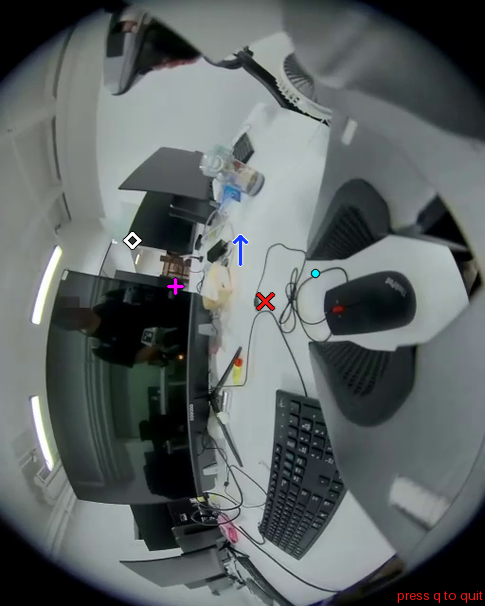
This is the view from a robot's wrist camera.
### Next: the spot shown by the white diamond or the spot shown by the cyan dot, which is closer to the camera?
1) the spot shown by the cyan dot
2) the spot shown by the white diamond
1

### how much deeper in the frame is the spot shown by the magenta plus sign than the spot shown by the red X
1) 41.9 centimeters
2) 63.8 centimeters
1

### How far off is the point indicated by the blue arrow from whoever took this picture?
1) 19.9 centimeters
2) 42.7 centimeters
2

